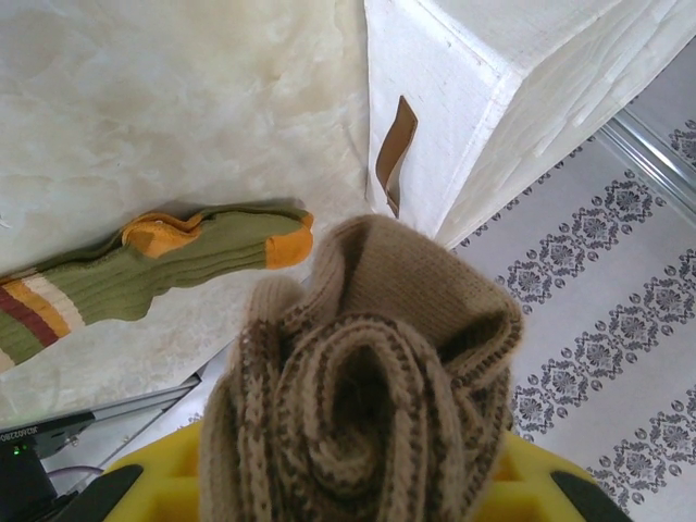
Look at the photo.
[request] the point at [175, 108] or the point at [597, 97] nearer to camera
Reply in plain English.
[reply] Between the point at [175, 108] and the point at [597, 97], the lens is nearest to the point at [175, 108].
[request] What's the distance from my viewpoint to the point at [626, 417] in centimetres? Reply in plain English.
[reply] The camera sees the point at [626, 417] at a depth of 57.2 centimetres.
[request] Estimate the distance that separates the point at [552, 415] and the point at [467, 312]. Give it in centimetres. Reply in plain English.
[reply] The distance from the point at [552, 415] to the point at [467, 312] is 61.8 centimetres.
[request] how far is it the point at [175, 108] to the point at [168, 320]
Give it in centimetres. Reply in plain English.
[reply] The estimated distance from the point at [168, 320] to the point at [175, 108] is 25.5 centimetres.
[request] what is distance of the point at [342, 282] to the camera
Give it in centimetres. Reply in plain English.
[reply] The range from the camera to the point at [342, 282] is 7.7 centimetres.
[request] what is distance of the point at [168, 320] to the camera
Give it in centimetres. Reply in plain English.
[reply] Looking through the camera, the point at [168, 320] is about 41.3 centimetres away.
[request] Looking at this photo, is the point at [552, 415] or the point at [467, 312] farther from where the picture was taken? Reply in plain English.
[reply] Comparing the point at [467, 312] and the point at [552, 415], the more distant object is the point at [552, 415].
